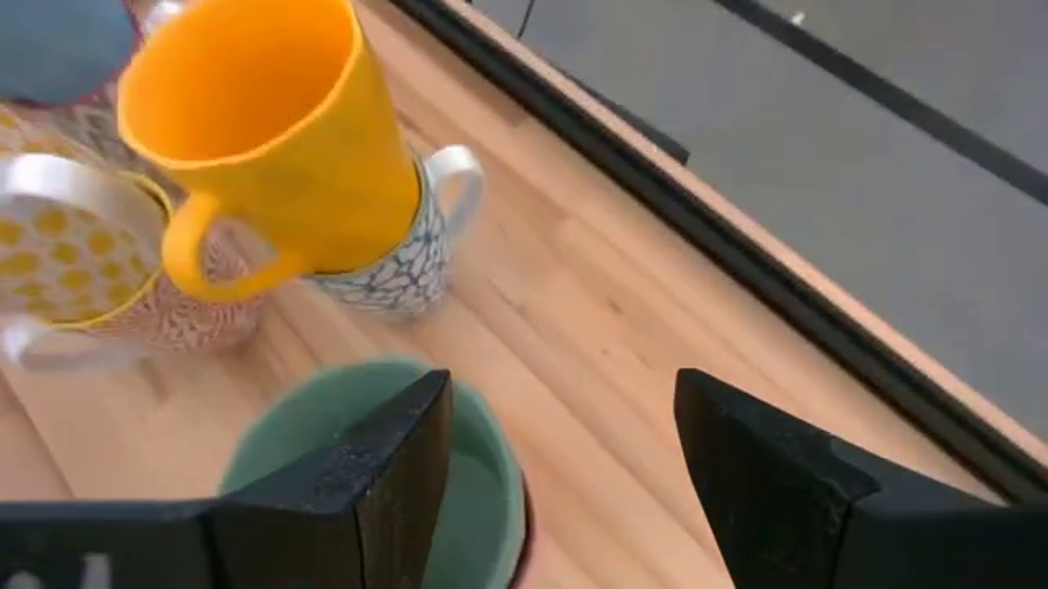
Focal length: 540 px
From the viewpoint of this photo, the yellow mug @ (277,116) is 9 in away.
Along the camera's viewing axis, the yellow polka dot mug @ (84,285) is 9 in out.
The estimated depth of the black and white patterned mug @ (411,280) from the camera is 11 in.
